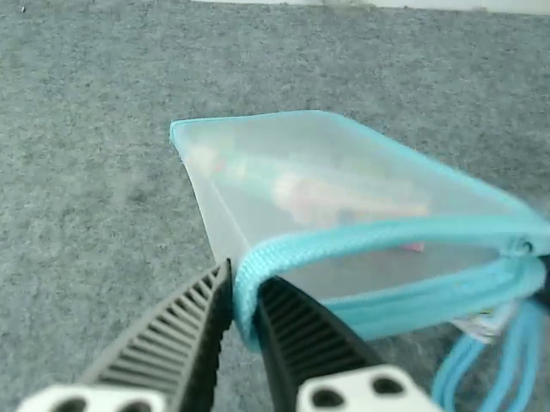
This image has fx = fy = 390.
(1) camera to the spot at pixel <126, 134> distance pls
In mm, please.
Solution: The depth of the spot at pixel <126, 134> is 268 mm.
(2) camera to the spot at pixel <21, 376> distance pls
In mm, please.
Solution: The depth of the spot at pixel <21, 376> is 200 mm.
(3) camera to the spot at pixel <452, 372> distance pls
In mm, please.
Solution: The depth of the spot at pixel <452, 372> is 194 mm.
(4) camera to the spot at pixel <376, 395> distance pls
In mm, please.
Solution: The depth of the spot at pixel <376, 395> is 71 mm.
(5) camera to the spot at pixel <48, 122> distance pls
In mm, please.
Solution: The depth of the spot at pixel <48, 122> is 273 mm.
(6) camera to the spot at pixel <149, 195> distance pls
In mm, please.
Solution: The depth of the spot at pixel <149, 195> is 247 mm.
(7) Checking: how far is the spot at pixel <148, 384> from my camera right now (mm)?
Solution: The distance between the lens and the spot at pixel <148, 384> is 76 mm.
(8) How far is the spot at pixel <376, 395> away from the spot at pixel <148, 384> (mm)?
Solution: The real-world distance between the spot at pixel <376, 395> and the spot at pixel <148, 384> is approximately 43 mm.
